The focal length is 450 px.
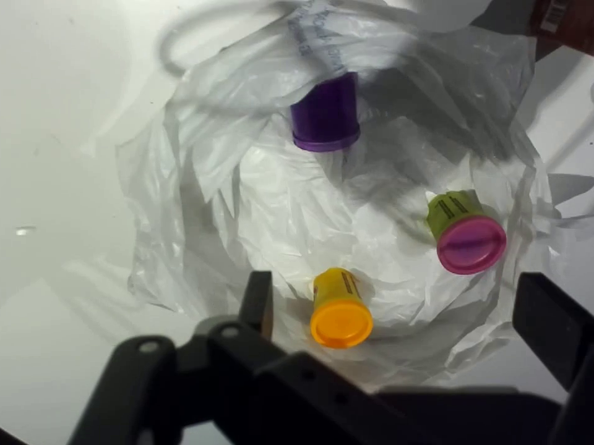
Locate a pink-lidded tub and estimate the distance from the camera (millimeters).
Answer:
(464,232), 329 millimeters

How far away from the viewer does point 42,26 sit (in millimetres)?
284

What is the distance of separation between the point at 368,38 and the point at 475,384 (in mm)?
430

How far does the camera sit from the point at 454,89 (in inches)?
9.56

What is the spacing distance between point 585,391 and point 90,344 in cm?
43.7

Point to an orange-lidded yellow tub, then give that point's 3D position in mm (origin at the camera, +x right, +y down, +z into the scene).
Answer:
(340, 305), at (35, 66, 359)

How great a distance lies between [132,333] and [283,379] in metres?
0.381

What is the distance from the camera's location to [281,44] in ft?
0.769

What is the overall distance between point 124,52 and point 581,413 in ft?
1.001

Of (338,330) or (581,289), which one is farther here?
(581,289)

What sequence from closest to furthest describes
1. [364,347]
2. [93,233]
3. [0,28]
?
[0,28] < [93,233] < [364,347]

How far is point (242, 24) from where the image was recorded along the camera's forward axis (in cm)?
29.0

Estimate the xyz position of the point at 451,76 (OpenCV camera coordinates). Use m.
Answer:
(0.082, -0.077, 0.237)

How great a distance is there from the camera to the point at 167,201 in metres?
0.264

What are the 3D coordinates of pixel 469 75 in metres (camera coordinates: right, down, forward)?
(0.090, -0.077, 0.235)

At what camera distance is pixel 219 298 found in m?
0.319

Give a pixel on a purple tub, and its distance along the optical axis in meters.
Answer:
(325,114), 0.284 meters

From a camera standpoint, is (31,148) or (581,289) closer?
(31,148)

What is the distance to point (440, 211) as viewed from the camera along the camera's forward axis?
35.3 cm

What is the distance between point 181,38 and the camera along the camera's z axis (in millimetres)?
292
